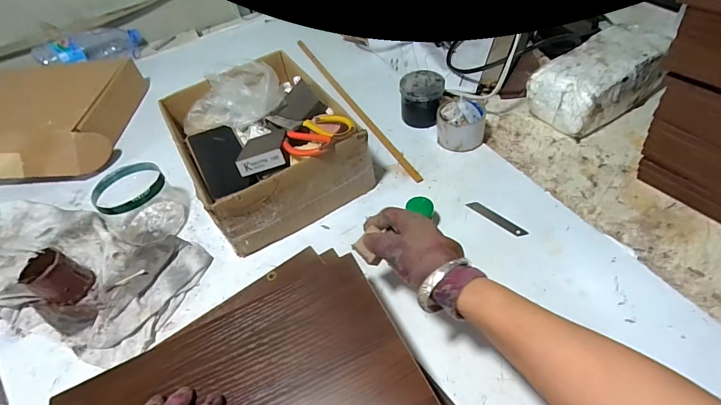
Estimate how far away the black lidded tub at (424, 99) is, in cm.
73.4
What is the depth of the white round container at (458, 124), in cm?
68.4
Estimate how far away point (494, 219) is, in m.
0.578
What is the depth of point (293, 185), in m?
0.588
